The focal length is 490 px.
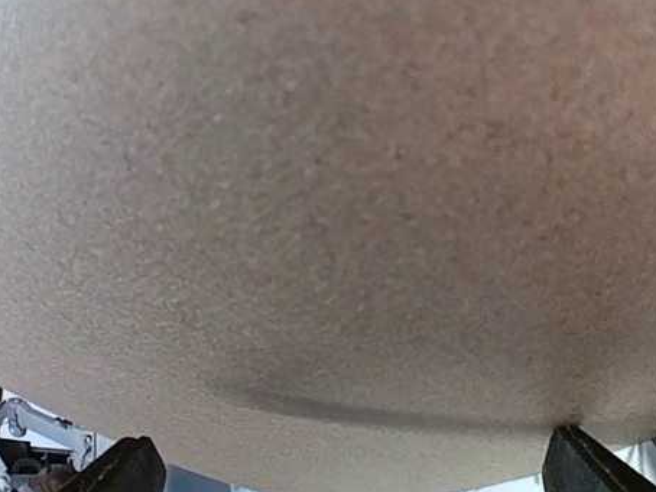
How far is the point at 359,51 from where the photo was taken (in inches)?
1.57

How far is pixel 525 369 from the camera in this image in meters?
0.075

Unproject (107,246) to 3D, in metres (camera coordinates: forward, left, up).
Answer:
(0.066, 0.031, 0.000)

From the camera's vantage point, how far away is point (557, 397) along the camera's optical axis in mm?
82

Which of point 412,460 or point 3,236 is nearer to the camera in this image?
point 3,236

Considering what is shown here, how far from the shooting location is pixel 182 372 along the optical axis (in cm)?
9.2

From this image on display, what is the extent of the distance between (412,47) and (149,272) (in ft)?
0.162

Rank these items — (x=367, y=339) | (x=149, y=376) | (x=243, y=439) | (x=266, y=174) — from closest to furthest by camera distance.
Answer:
(x=266, y=174)
(x=367, y=339)
(x=149, y=376)
(x=243, y=439)

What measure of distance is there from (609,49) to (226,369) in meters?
0.079

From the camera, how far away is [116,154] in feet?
0.172

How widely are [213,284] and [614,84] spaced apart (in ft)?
0.184

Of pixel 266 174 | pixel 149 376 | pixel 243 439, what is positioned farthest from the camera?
pixel 243 439

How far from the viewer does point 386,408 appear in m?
0.092

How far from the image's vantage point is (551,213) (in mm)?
50

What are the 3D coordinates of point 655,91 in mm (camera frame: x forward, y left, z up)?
(38, -31, 14)

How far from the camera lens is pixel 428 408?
90 mm

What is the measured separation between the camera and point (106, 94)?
0.152 ft

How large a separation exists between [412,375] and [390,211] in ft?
0.125

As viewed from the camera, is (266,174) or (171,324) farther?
(171,324)

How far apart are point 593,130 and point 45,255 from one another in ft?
0.255

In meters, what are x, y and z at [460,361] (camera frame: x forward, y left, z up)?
(0.075, -0.021, -0.018)

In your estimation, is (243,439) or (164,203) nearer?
(164,203)

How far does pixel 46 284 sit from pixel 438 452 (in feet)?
0.299
